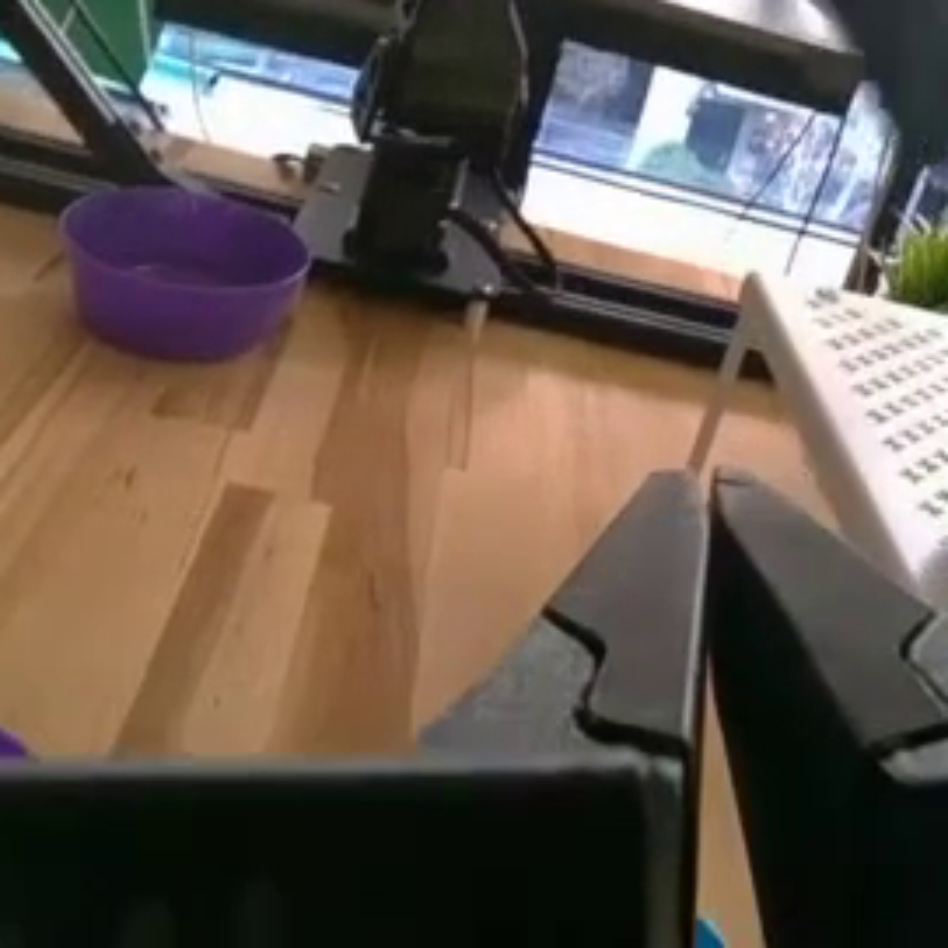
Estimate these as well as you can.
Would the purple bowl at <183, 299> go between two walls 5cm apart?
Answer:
Nope.
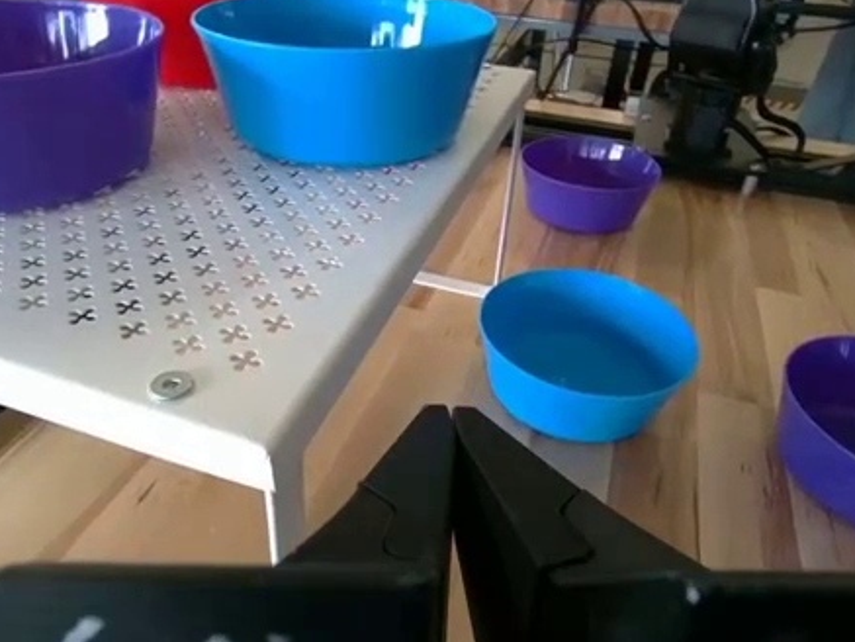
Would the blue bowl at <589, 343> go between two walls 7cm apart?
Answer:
Nope.
